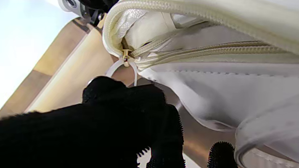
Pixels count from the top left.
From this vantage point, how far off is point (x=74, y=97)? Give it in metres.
about 1.088 metres
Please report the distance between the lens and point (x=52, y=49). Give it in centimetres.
about 108.5 centimetres
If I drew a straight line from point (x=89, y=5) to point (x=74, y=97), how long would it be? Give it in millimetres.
about 891 millimetres
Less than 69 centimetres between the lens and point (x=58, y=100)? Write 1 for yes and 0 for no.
0
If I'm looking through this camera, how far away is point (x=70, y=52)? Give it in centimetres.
about 110.1 centimetres
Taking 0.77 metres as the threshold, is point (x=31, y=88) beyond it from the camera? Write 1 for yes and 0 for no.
1
